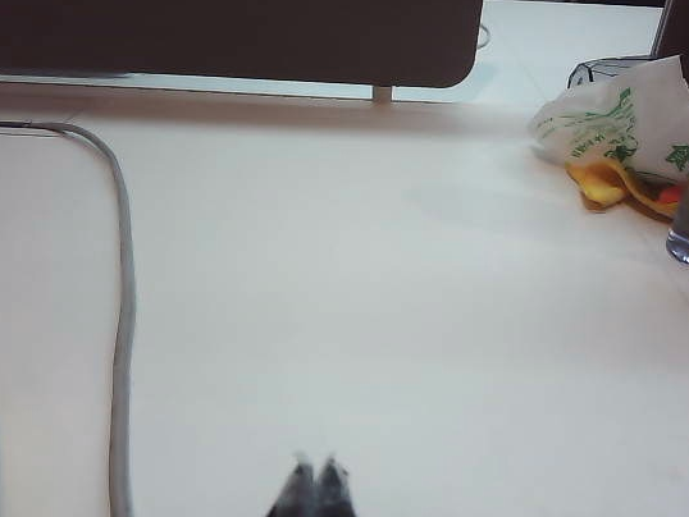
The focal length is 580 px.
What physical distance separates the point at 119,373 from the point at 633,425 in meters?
0.258

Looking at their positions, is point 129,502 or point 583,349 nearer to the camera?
point 129,502

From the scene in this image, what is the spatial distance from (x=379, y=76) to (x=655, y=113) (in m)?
0.294

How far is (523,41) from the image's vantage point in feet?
3.058

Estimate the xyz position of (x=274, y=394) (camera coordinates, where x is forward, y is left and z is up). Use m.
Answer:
(0.296, 0.035, -0.069)

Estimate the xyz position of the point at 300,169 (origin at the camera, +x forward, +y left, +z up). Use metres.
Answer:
(0.518, 0.039, 0.079)

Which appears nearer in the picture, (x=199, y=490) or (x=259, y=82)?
(x=199, y=490)

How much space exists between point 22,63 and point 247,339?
52.2 centimetres

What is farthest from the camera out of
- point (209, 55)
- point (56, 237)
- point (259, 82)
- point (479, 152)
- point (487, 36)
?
point (487, 36)

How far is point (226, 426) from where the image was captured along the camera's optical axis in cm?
27.9

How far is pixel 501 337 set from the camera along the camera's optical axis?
1.092ft

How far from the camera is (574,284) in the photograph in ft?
1.233

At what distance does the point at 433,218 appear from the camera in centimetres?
44.7

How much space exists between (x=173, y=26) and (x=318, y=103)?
17.0cm

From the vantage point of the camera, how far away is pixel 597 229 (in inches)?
17.10

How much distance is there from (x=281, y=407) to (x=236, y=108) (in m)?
0.441

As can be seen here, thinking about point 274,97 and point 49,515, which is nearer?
point 49,515

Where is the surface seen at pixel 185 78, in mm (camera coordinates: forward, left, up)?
(707, 191, 216)

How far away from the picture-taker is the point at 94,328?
33.9 cm

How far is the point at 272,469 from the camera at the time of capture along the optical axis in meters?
0.260

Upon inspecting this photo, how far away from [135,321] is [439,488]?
0.645ft

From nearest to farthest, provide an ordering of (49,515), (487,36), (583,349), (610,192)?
(49,515)
(583,349)
(610,192)
(487,36)

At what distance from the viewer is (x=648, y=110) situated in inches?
17.09
